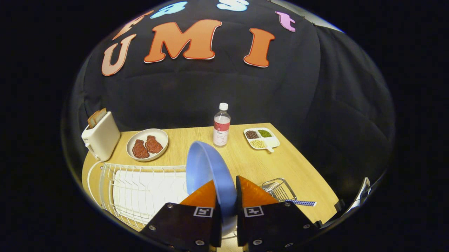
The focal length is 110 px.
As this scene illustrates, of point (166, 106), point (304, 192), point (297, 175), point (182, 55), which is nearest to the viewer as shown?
point (304, 192)

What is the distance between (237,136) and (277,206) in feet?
1.491

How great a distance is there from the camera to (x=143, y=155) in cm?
32.4

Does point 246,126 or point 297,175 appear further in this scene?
point 246,126

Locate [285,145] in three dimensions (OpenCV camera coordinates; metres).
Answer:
(0.268, 0.076, 0.482)

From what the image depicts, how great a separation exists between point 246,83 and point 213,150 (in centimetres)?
52.8

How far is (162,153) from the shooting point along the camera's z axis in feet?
1.154

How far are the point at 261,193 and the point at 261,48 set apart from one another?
0.678 meters

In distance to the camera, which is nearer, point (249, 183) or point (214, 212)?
point (214, 212)

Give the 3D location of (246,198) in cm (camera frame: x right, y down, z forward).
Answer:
(1.7, 7.0, 8.6)

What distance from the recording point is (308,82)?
548 mm

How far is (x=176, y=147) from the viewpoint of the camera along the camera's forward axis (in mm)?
411

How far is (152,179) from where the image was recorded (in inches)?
10.11

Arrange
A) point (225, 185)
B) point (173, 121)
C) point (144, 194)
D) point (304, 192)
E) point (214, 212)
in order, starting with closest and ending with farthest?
point (214, 212), point (225, 185), point (144, 194), point (304, 192), point (173, 121)

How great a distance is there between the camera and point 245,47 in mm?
418

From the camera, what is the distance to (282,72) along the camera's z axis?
54.2 centimetres

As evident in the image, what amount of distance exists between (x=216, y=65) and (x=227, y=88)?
0.153 metres

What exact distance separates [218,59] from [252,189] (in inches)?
22.36

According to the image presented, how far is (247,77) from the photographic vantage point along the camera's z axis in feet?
1.735

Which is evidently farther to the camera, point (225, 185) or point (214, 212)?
point (225, 185)

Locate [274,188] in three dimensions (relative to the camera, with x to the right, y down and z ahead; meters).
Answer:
(0.125, 0.179, 0.256)

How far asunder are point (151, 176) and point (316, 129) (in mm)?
971
